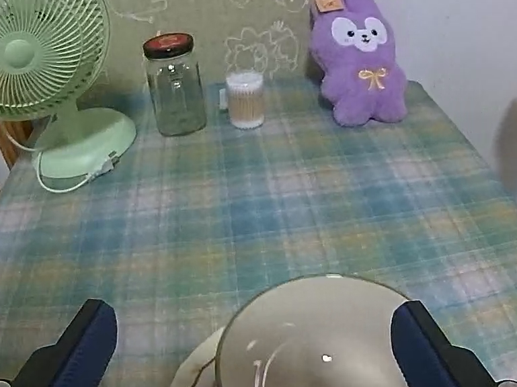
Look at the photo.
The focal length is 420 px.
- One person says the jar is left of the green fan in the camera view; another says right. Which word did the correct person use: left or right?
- right
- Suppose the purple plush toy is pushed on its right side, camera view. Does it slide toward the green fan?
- yes
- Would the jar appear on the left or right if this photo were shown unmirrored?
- left
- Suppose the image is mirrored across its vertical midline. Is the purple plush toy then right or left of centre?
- left
